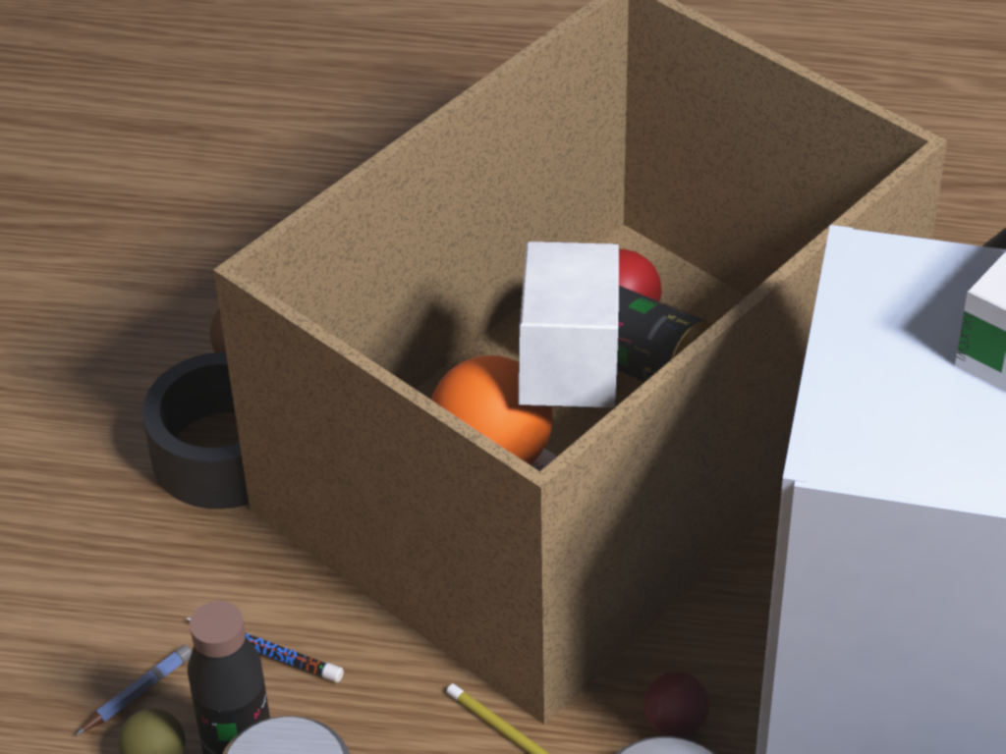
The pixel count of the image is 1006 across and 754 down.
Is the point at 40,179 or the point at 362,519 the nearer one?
the point at 362,519

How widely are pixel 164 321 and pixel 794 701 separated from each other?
1.985 feet

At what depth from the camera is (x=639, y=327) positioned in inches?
60.50

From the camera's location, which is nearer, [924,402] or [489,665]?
[924,402]

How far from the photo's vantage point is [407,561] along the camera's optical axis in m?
1.436

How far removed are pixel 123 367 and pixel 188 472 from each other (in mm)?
147

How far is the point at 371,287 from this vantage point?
4.988ft

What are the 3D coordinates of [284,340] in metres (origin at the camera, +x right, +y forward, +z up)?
(-0.129, 1.384, 0.022)

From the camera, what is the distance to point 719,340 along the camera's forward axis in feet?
4.440

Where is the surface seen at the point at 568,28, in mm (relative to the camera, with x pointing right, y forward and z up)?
(43, 1548, 229)

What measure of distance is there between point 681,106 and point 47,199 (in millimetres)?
495

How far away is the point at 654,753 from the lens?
1.374 metres

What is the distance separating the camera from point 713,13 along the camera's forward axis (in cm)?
191.3

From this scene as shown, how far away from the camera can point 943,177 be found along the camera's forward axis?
1.769 m

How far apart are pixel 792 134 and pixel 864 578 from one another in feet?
1.445

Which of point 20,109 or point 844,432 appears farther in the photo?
point 20,109

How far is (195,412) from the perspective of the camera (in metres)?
1.607
